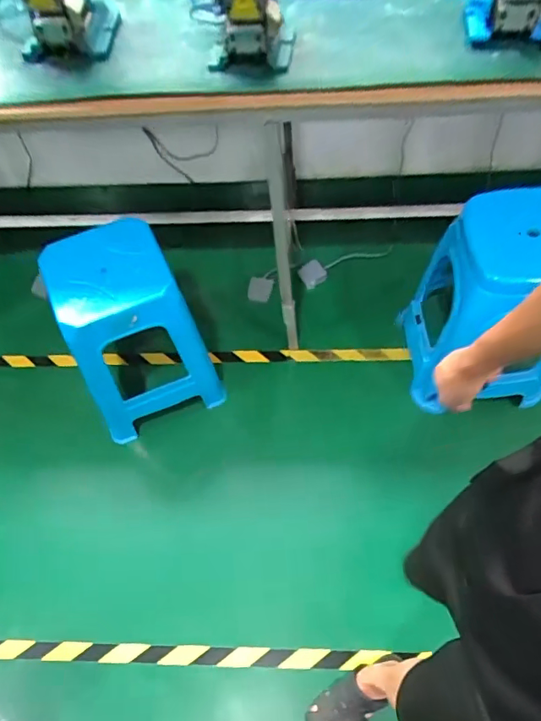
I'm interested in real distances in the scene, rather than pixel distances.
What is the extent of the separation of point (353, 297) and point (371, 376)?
0.29 metres

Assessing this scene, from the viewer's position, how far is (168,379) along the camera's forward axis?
170.9 cm

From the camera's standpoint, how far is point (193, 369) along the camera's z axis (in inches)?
54.10

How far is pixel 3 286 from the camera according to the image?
175.2cm

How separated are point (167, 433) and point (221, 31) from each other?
3.074 feet

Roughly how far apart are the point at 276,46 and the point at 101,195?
3.652 ft

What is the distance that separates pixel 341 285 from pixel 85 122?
0.89 m

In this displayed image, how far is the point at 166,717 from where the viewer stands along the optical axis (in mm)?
1030

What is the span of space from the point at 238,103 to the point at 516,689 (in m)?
1.02

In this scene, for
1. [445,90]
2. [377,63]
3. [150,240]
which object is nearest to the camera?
[445,90]

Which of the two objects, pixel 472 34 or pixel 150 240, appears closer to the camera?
pixel 472 34

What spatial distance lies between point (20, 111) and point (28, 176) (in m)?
0.90

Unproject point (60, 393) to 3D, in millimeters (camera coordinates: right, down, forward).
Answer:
(-687, 133, 1628)

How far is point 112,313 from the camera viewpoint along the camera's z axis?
1.18 m

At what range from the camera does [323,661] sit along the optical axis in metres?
1.10

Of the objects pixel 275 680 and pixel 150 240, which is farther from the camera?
pixel 150 240

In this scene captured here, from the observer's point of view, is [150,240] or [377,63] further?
[150,240]

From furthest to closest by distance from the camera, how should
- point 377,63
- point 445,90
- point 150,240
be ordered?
1. point 150,240
2. point 377,63
3. point 445,90

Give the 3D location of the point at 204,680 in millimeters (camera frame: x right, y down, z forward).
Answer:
(-162, 789, 1075)

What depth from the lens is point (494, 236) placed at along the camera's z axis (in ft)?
4.62

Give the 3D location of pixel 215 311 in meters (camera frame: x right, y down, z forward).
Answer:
(-0.176, -0.119, 1.635)

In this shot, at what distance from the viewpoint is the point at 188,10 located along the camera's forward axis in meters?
1.15

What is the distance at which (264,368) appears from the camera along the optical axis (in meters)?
1.61
